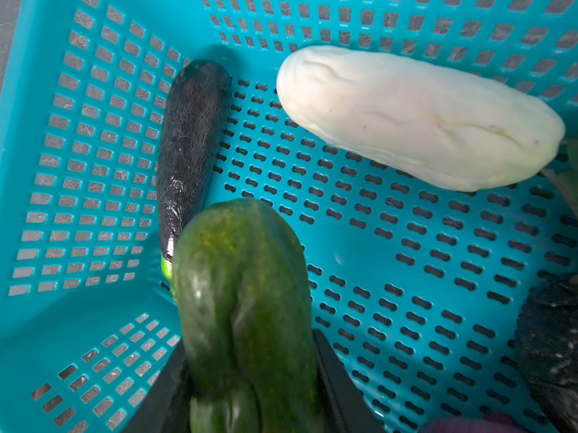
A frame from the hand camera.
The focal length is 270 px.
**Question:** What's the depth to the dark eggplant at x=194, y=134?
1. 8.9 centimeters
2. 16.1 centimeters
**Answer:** 2

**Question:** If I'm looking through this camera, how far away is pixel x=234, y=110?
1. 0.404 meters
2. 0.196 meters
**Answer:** 2

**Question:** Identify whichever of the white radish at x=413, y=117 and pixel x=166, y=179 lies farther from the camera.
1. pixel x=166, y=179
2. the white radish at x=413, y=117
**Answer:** 1

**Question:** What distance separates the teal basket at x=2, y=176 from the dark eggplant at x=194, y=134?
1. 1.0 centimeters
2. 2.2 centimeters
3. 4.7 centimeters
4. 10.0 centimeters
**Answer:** 4

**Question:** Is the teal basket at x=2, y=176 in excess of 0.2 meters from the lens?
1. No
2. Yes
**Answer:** 1

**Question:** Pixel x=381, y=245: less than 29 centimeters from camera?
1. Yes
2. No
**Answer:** 1

